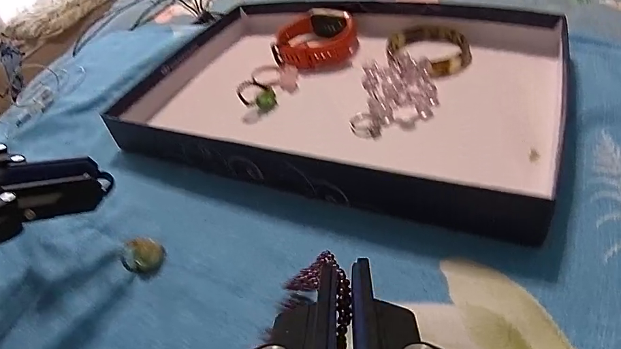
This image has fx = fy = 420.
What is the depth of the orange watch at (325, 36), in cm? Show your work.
True size ≈ 6.7 cm
Endpoints: (272, 46), (356, 31)
Apparent size = √((356 − 272)² + (46 − 31)²) = 85 px
Distance = focal length × true size / apparent size = 420 × 6.7 / 85 = 33.1 cm
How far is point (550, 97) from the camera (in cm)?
24.0
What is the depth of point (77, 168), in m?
0.19
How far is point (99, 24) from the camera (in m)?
0.93
